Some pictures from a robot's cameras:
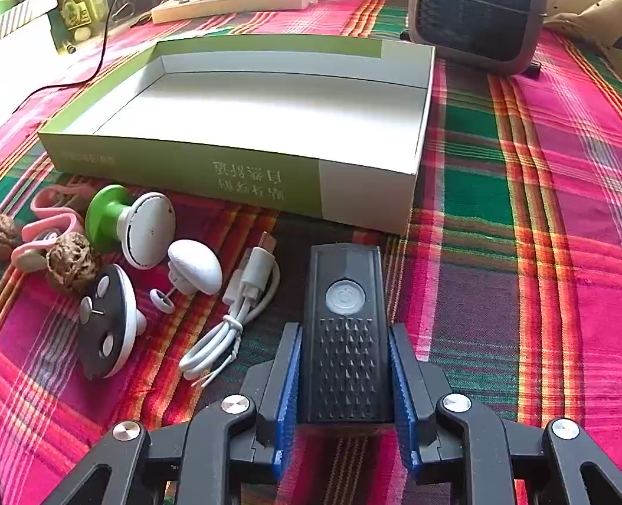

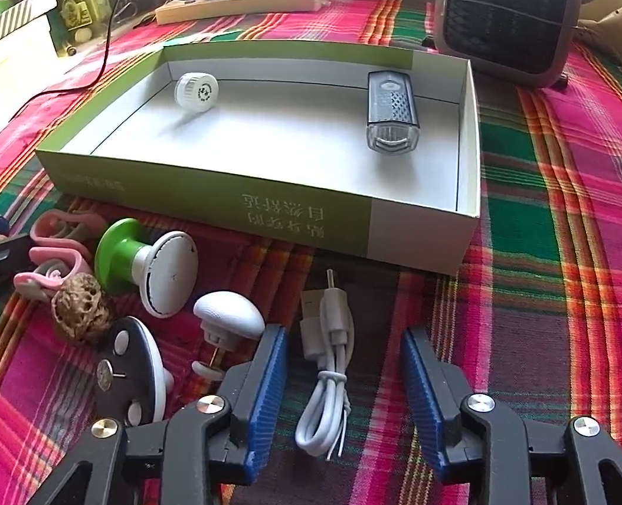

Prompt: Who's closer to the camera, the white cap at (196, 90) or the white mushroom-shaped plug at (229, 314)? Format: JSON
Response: {"estimate": "white mushroom-shaped plug"}

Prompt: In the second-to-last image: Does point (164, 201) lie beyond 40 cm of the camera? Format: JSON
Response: {"estimate": false}

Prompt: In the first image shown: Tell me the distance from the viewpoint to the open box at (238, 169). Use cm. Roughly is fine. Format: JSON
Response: {"estimate_cm": 15}

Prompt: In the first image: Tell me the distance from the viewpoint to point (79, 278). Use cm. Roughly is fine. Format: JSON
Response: {"estimate_cm": 14}

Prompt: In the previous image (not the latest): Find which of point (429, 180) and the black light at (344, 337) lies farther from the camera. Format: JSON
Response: {"estimate": "point (429, 180)"}

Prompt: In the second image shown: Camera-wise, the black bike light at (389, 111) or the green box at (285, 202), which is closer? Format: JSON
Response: {"estimate": "green box"}

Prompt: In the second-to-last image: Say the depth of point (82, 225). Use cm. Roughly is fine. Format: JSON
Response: {"estimate_cm": 17}

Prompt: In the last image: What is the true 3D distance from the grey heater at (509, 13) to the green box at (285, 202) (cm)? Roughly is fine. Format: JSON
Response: {"estimate_cm": 23}

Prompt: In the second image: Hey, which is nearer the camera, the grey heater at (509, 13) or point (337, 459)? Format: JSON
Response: {"estimate": "point (337, 459)"}

